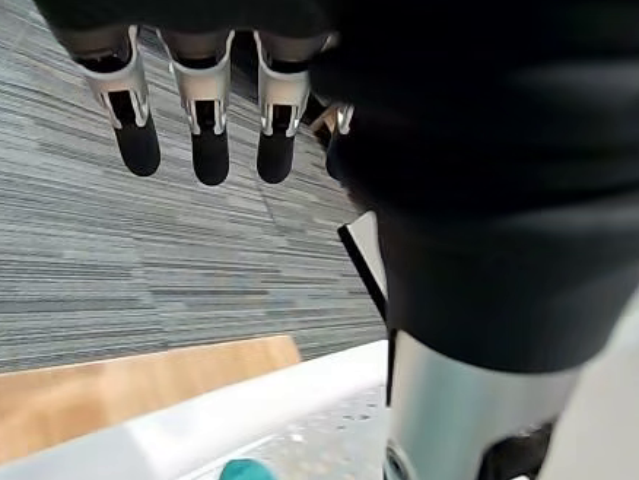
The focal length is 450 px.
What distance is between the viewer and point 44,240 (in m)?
0.760

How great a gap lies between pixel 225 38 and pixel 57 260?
2.500ft

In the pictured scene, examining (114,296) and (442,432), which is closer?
(442,432)

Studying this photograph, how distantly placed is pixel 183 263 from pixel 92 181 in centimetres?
25.3

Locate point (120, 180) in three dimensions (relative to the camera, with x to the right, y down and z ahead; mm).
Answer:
(-445, -134, 987)

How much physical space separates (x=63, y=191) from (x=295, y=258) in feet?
2.303

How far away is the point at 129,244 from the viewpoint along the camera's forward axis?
89.9 centimetres

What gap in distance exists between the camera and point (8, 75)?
2.974 feet

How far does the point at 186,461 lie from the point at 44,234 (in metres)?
0.783

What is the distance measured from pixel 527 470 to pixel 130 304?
84.6 centimetres

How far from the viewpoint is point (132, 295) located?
32.83 inches

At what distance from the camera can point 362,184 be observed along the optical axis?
0.066 metres

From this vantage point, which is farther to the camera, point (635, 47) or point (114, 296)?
point (114, 296)

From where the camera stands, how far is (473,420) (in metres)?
0.070

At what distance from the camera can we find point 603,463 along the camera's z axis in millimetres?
253

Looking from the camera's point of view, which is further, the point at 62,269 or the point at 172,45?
the point at 62,269

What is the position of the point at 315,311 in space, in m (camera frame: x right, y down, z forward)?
(-0.012, 0.208, 1.306)

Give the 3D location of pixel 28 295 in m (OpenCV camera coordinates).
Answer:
(-0.465, 0.088, 0.681)

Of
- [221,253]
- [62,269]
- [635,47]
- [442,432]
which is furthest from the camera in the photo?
[221,253]

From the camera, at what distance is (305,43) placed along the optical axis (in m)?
0.118

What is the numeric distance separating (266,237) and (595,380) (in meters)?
1.111

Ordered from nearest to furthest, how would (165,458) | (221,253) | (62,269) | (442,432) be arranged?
1. (442,432)
2. (165,458)
3. (62,269)
4. (221,253)

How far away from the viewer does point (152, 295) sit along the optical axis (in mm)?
869
